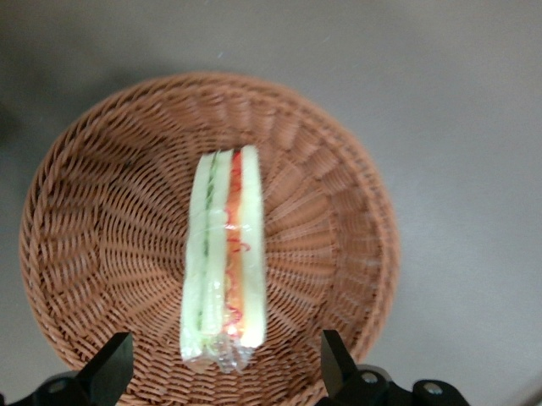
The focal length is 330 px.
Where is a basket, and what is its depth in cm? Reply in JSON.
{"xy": [102, 229], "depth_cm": 28.8}
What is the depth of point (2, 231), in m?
0.30
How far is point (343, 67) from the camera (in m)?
0.29
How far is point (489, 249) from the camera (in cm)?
32.1
